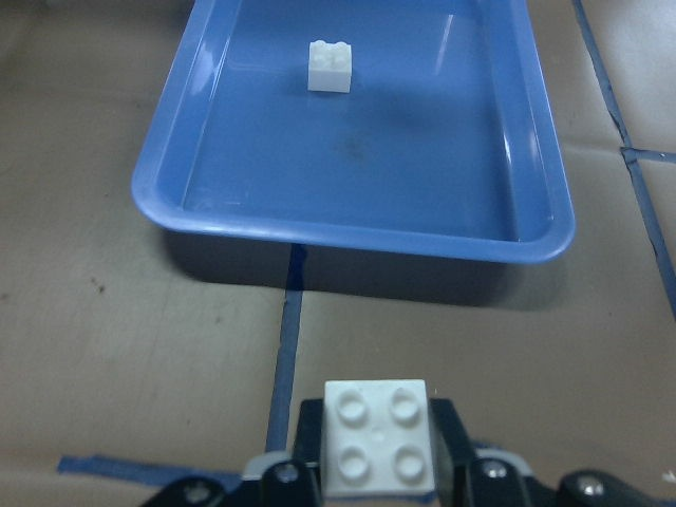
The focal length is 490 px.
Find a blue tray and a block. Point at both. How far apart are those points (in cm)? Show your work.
Blue tray: pixel (435, 158), depth ≈ 35.4 cm
Block: pixel (330, 66), depth ≈ 36.8 cm
Offset across the image ≈ 10.6 cm
Depth offset = 36.8 − 35.4 = 1.4 cm
Distance = √(offset across the image² + depth offset²) = √(10.6² + 1.4²) = 10.7 cm
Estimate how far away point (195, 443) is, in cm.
24.3
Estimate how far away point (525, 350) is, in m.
0.283
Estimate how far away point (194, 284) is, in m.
0.288
